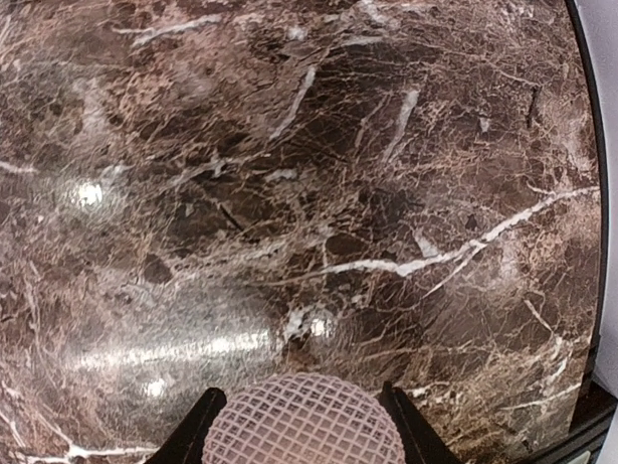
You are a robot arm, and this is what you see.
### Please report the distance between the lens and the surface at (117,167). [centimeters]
15.5 centimeters

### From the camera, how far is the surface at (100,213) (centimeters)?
15.8 centimeters

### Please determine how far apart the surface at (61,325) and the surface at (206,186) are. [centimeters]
12.8 centimeters

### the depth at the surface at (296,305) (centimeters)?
17.6 centimeters

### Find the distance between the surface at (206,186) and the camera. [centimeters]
16.1 centimeters

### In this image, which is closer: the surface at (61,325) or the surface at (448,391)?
the surface at (61,325)

